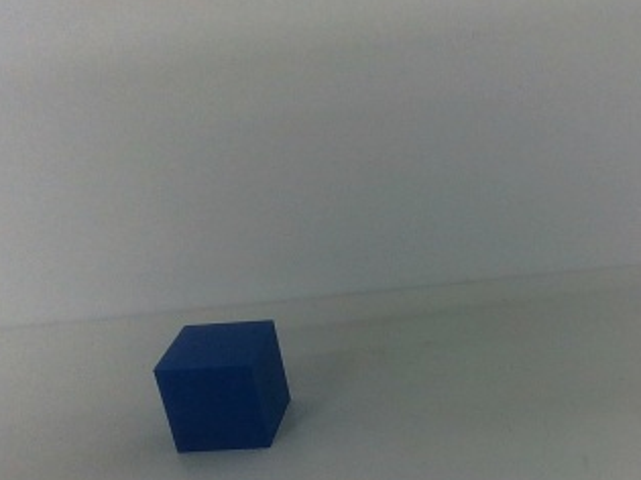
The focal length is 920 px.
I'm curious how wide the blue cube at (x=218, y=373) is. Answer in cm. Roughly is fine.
7 cm.
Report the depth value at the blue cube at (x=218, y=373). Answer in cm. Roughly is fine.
46 cm.
